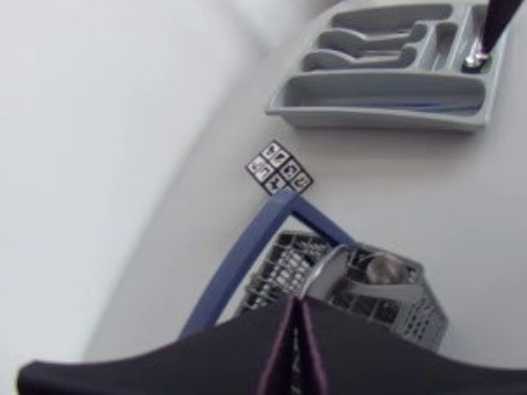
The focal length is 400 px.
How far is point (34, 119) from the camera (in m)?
0.566
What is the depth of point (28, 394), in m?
0.038
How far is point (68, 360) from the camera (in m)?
0.620
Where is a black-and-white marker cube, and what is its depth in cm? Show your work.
Location: (276, 172)
Edges: (264, 189), (293, 159)
Size in the image = √((293 - 264)² + (189 - 159)²) = 42 px
Actual size ≈ 5.7 cm
Depth = focal length × actual size / size in the image = 400 × 5.7 / 42 = 54.3 cm
